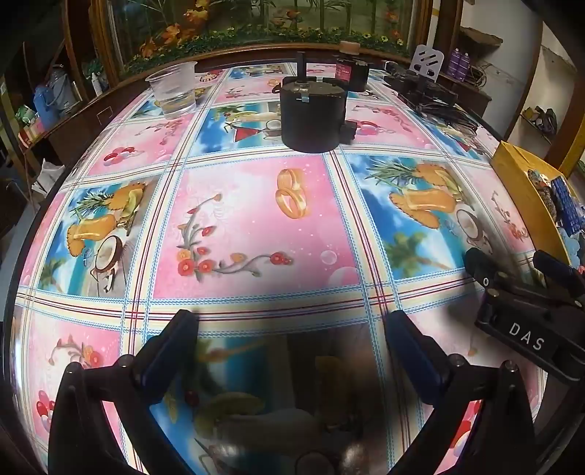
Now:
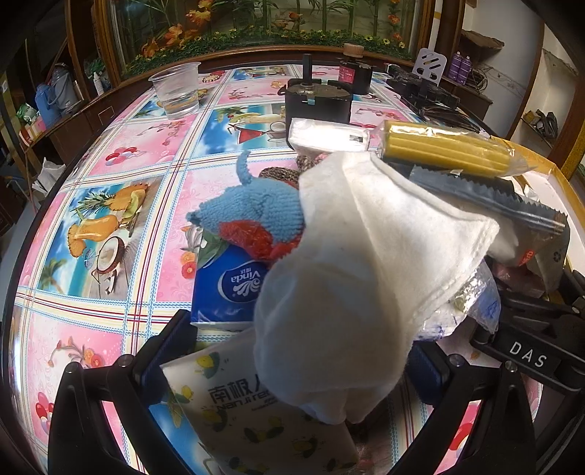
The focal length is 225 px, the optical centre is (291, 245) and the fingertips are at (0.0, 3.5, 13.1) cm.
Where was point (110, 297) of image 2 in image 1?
[109, 295]
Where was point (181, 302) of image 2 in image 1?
[177, 299]
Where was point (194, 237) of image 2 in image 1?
[190, 235]
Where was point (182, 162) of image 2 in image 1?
[179, 161]
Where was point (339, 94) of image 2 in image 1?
[333, 91]
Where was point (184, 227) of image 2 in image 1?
[180, 225]
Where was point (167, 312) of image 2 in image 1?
[164, 309]
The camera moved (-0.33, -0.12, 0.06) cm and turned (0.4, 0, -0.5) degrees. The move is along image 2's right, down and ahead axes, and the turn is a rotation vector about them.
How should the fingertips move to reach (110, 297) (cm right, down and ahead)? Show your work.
Match in image 1: (109, 295)
Lens distortion: too large to triangulate
Estimated depth ~ 11.5 cm
Right of the camera ~ -12.4 cm
Down from the camera ~ 3.5 cm
From the fingertips = (right, down, depth) - fingertips = (-12.4, 3.5, 11.5) - (0.0, 3.5, 13.1) = (-12.4, 0.0, -1.6) cm
Between the fingers? no
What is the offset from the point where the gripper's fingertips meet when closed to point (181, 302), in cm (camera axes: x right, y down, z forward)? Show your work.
Match in image 1: (177, 299)
Lens distortion: too large to triangulate
Estimated depth ~ 11.8 cm
Right of the camera ~ -6.4 cm
Down from the camera ~ 3.3 cm
From the fingertips = (right, down, depth) - fingertips = (-6.4, 3.3, 11.8) - (0.0, 3.5, 13.1) = (-6.4, -0.2, -1.3) cm
Between the fingers? no
